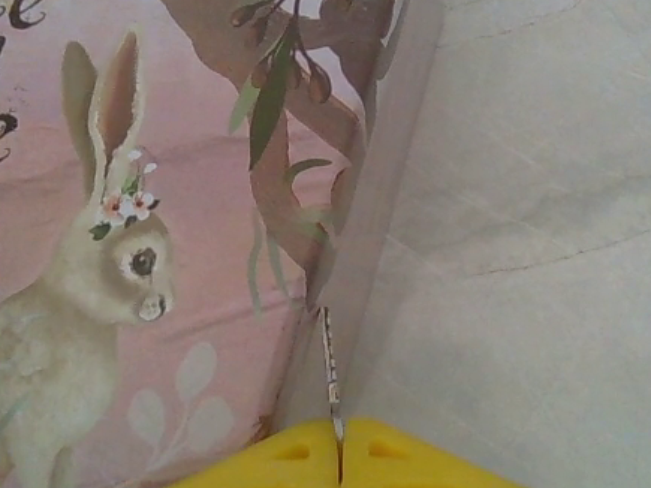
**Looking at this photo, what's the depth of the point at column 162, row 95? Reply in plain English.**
Looking through the camera, the point at column 162, row 95 is about 12.1 centimeters away.

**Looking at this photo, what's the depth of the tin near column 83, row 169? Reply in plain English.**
Looking through the camera, the tin near column 83, row 169 is about 12.0 centimeters away.

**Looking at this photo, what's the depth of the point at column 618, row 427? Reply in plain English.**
Looking through the camera, the point at column 618, row 427 is about 15.7 centimeters away.

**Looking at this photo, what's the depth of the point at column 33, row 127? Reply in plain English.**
Looking through the camera, the point at column 33, row 127 is about 12.3 centimeters away.

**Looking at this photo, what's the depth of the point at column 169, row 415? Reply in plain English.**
Looking through the camera, the point at column 169, row 415 is about 10.5 centimeters away.

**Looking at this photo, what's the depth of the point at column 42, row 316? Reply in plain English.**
Looking through the camera, the point at column 42, row 316 is about 11.3 centimeters away.

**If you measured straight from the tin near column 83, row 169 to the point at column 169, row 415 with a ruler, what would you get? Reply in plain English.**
The actual distance between the tin near column 83, row 169 and the point at column 169, row 415 is close to 5.3 centimeters.

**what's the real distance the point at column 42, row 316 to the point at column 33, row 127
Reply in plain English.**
The point at column 42, row 316 and the point at column 33, row 127 sit about 4.0 centimeters from each other.

